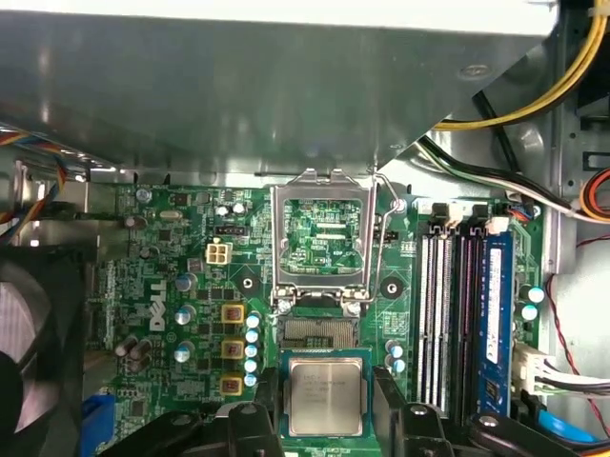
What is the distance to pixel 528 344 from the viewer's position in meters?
0.198

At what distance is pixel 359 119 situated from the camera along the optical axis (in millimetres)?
103

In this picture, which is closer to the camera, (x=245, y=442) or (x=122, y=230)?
(x=245, y=442)

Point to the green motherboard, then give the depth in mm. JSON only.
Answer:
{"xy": [172, 287], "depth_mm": 196}

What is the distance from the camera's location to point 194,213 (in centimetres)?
19.6

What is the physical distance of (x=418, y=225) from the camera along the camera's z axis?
0.197 meters

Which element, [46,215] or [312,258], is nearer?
[46,215]

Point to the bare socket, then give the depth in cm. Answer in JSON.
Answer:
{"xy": [319, 331], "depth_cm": 19.4}

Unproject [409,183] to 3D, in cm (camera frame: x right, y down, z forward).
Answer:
(5.7, -2.7, 20.6)

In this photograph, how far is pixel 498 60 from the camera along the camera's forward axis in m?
0.065

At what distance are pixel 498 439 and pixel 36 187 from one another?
0.613ft

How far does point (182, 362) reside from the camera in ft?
0.615

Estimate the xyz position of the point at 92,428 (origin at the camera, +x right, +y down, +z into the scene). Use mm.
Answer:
(-101, 93, 177)

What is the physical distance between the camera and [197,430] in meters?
0.100

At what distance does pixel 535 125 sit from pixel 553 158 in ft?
0.070

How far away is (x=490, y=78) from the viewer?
73 mm

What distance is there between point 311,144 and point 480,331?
0.131 m

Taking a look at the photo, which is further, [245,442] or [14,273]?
[14,273]

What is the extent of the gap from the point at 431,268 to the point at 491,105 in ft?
0.328

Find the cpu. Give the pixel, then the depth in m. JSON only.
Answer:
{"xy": [326, 390], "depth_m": 0.151}
